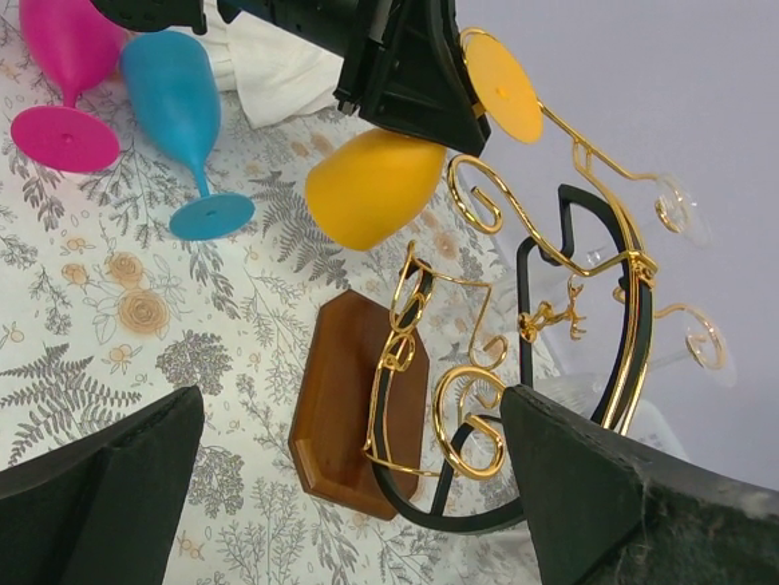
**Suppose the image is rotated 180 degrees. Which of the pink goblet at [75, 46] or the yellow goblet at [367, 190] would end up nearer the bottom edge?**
The pink goblet

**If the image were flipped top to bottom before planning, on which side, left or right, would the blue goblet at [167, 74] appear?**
Left

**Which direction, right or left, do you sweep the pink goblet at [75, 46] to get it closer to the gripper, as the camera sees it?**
Right

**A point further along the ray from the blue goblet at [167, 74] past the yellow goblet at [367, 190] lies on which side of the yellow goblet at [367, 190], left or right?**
Right

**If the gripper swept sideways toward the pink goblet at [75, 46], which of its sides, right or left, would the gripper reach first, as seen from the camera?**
Right

